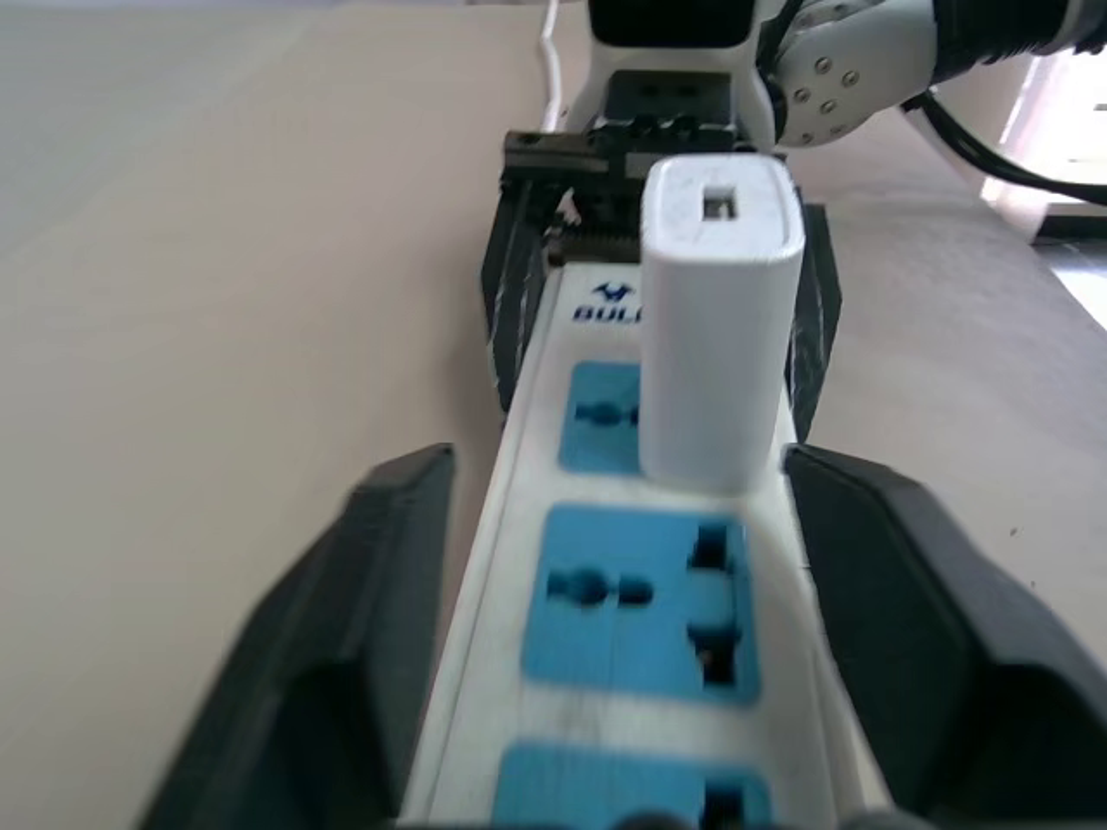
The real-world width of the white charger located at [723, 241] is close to 21 millimetres.
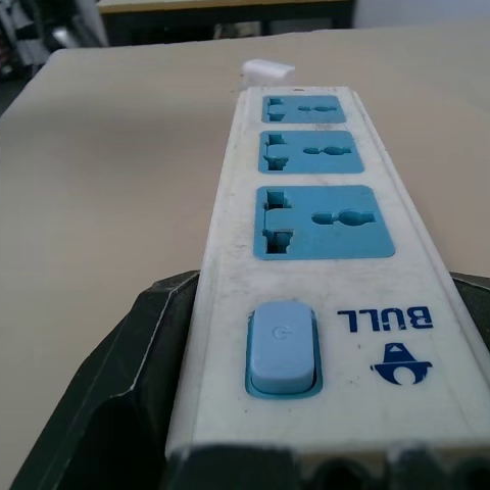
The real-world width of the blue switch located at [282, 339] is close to 11 millimetres.
